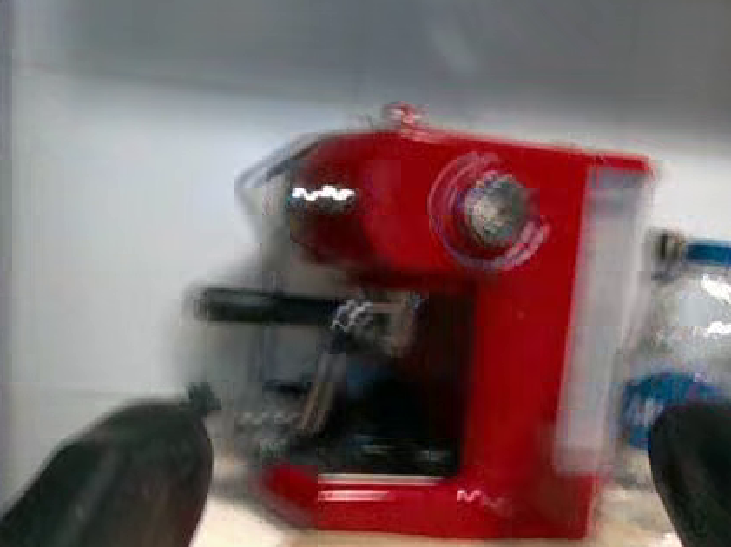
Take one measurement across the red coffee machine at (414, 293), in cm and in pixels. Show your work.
Physical span: about 26.4 cm
Edges: (371, 530), (444, 130)
Span in pixels = sqrt((444 - 371)^2 + (530 - 130)^2) = 407 px
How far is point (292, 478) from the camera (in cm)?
48.7
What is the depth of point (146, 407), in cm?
9.0
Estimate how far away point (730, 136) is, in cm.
80.0
